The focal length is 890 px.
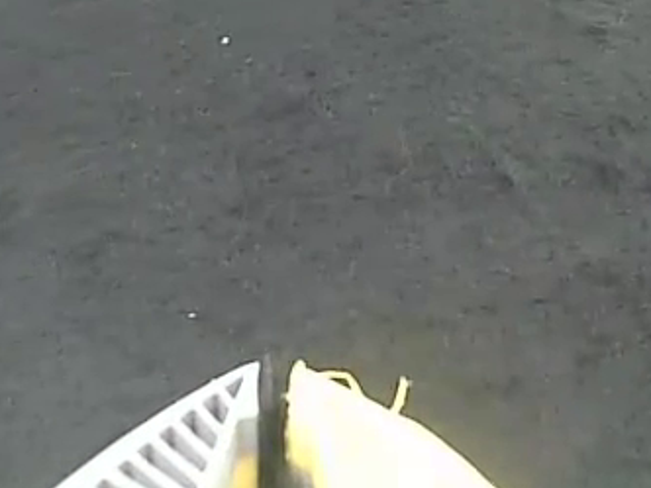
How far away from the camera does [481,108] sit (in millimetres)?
204

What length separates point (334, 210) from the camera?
19.5 cm

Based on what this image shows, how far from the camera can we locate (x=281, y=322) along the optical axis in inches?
7.26

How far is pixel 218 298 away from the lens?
18.6 cm

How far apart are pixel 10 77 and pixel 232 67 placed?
52 millimetres

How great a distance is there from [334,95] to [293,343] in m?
0.061

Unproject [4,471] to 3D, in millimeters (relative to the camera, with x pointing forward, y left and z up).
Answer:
(173, 61, -43)

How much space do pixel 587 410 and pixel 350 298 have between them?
51 mm

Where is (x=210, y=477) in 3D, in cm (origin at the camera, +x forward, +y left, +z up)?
(10.2, 1.3, -2.6)

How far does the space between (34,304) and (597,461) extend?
0.116m

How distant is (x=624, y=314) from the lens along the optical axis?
0.184 meters

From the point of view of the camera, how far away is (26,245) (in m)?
0.191

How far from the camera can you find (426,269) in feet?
0.620

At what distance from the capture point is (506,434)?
0.176 meters

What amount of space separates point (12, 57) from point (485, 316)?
0.413 ft

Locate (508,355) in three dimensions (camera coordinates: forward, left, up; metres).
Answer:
(0.182, -0.037, -0.022)

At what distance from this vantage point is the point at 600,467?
174 millimetres
